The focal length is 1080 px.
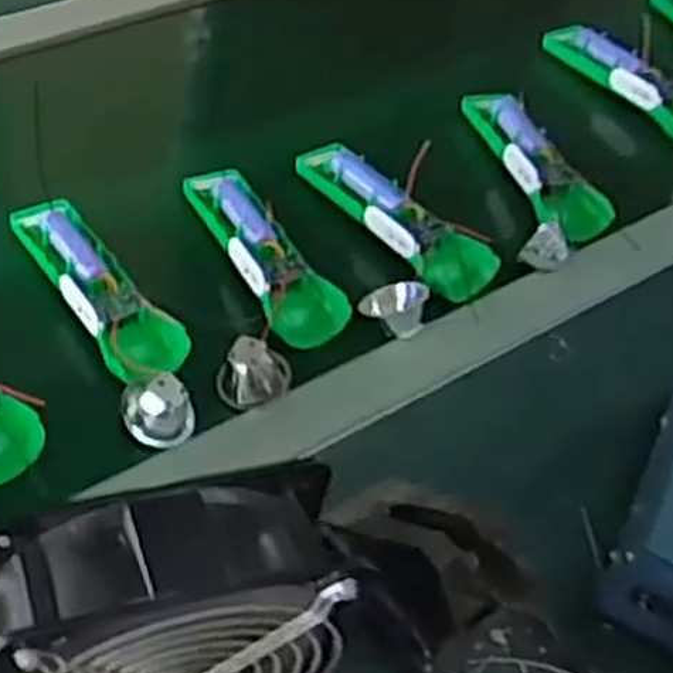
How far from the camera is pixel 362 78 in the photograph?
0.92 meters

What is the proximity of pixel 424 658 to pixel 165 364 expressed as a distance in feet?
0.70

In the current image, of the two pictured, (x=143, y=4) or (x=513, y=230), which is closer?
(x=513, y=230)

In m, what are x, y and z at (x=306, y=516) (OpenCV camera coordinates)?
(-0.013, 0.071, 0.434)

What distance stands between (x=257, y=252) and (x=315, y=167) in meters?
0.10

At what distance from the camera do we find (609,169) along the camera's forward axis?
829 mm

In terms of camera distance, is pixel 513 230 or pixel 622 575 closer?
pixel 622 575

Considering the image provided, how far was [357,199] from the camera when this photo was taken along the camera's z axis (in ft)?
2.33

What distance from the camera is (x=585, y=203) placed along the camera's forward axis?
70.9 cm

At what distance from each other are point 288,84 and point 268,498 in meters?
0.56

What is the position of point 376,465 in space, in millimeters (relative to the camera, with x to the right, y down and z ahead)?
(26, 92, 792)

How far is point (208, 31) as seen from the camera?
2.984ft

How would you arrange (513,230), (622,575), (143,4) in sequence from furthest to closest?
(143,4)
(513,230)
(622,575)

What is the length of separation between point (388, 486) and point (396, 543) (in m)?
0.05

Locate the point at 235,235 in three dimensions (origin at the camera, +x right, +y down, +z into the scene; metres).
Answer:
(-0.064, -0.064, 0.676)

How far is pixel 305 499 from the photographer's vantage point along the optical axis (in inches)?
17.17

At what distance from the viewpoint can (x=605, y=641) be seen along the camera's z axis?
54.3 cm

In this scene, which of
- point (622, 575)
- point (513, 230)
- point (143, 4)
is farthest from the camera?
point (143, 4)

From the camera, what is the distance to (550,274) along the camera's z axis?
701 millimetres

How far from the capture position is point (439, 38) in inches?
36.44

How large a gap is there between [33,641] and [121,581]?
1.43 inches

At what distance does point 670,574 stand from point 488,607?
9.0cm
